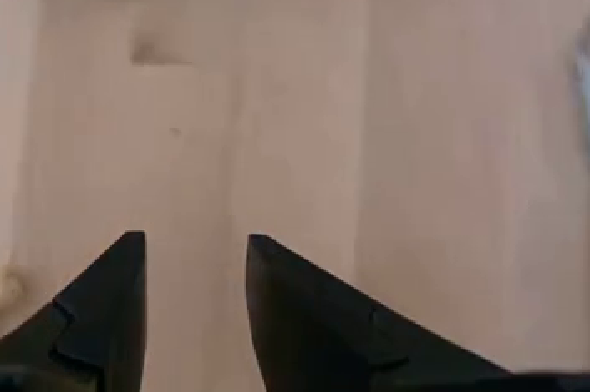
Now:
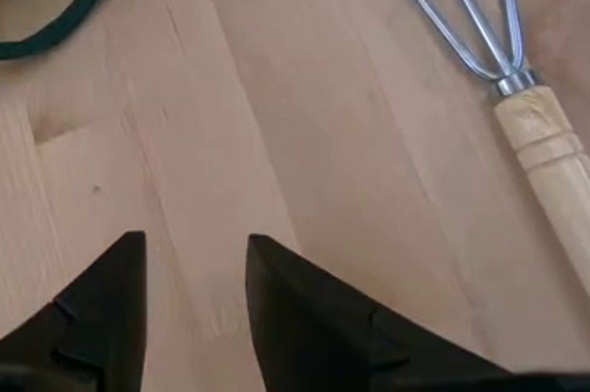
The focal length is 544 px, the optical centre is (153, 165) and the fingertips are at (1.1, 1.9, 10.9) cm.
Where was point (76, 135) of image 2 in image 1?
[176, 70]
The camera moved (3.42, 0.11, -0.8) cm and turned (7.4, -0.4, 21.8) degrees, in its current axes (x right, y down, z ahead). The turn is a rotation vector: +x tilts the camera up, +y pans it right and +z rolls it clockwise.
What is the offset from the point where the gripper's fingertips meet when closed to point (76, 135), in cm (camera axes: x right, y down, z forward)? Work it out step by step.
In image 1: (176, 70)
Lens distortion: small
Corrected for the turn = (176, 70) rotated by (-7.4, 0.4, -21.8) degrees = (156, 137)
Disparity in x = 156 − 76 = 80 px
Pixels from centre = 156 − 153 = 3 px
Depth = (focal length × move right − pixels from centre × move ahead) / disparity = (544 × 3.42 − 3 × (-0.8)) / 80 = (1860.48 − (-2.4)) / 80 = 1862.88 / 80 = 23.3 cm
Right of the camera = (x − centre x) × depth / focal length = (76 − 153) × 23.3 / 544 = -3.3 cm
Down from the camera = (y − centre y) × depth / focal length = (135 − 165) × 23.3 / 544 = -1.3 cm
Offset = (right, down, depth) − fingertips = (-3.3, -1.3, 23.3) − (1.1, 1.9, 10.9) = (-4.4, -3.2, 12.4) cm
Would the fingertips close on that exact spot? no
